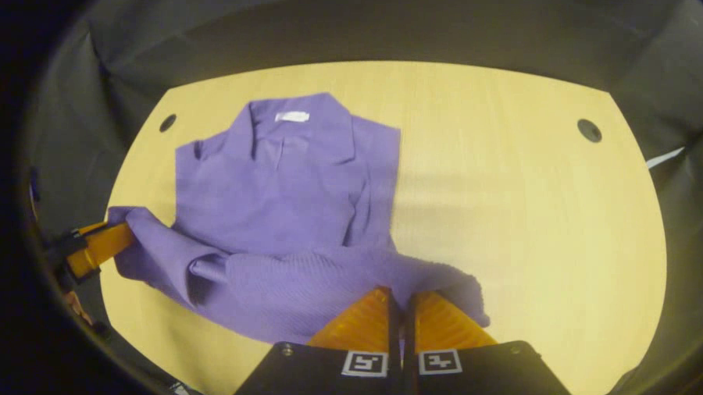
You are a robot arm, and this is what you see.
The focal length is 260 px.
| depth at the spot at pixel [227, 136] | 16 in |
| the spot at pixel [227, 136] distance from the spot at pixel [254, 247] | 10 in |
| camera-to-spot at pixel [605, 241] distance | 8 in |
